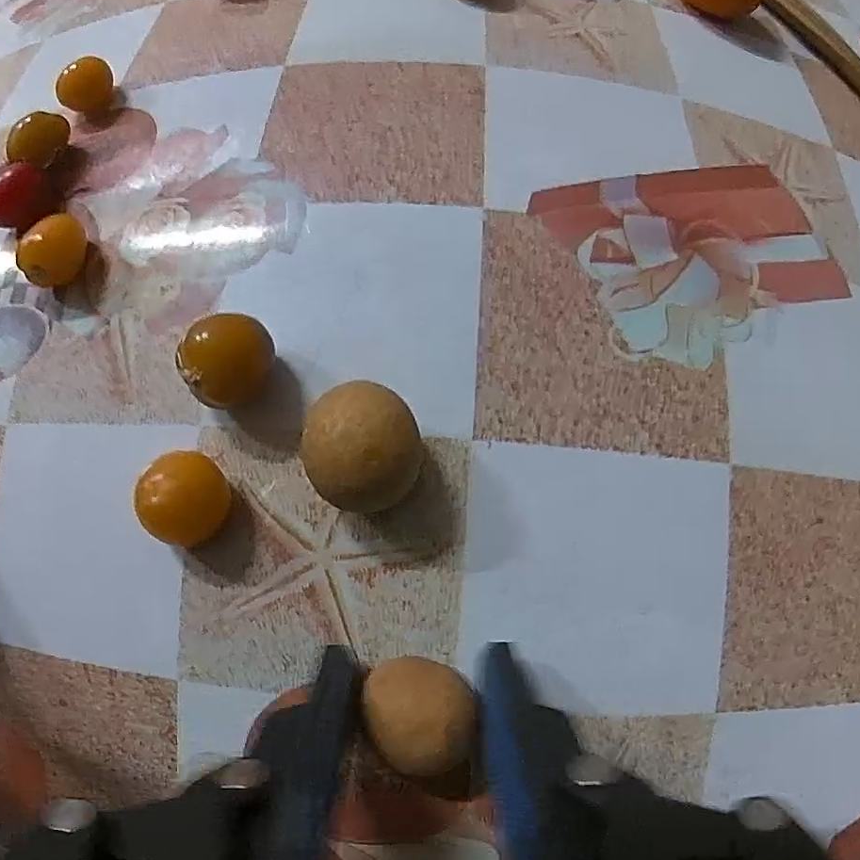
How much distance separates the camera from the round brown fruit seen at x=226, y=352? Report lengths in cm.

12 cm.

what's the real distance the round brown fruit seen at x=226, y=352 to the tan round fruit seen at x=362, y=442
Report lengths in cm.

4 cm.

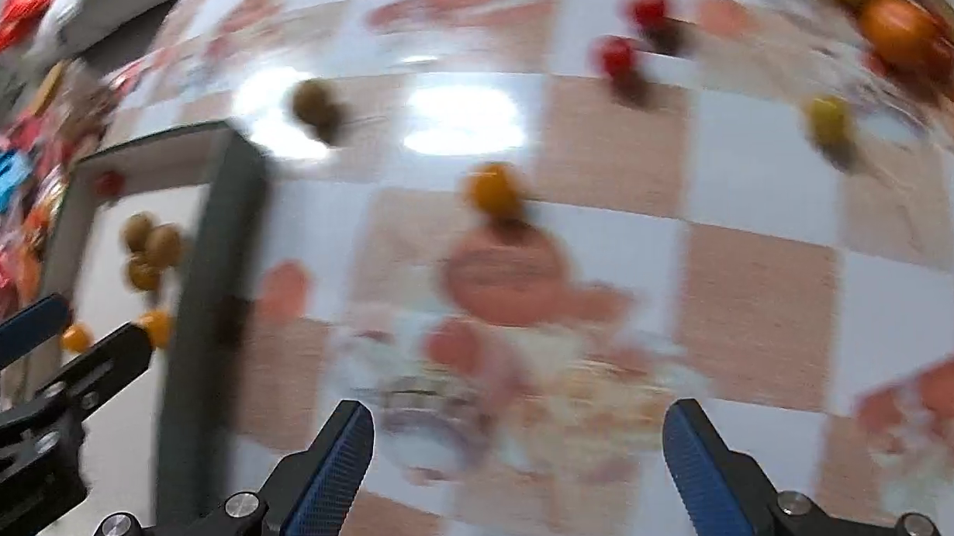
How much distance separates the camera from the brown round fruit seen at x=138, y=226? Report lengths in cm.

21 cm.

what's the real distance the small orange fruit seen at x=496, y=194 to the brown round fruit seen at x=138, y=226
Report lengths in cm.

21 cm.

